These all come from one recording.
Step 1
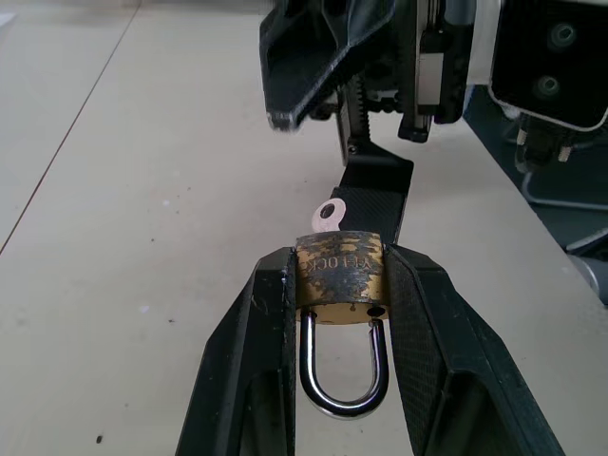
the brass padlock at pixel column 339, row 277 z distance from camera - 92mm
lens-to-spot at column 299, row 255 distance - 98mm
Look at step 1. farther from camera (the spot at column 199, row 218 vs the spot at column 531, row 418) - The spot at column 199, row 218
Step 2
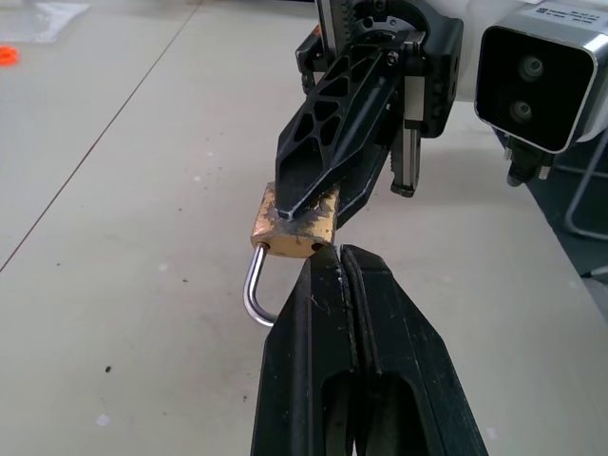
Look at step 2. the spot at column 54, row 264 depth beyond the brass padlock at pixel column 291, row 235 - 128mm
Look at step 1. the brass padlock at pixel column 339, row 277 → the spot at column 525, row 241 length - 230mm
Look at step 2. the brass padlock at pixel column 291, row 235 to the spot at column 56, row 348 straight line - 169mm
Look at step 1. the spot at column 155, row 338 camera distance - 201mm
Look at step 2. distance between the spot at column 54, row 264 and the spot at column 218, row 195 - 117mm
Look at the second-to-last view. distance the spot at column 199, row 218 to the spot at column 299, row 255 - 183mm
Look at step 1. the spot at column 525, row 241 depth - 266mm
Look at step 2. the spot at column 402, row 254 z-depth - 256mm
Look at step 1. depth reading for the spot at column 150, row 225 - 259mm
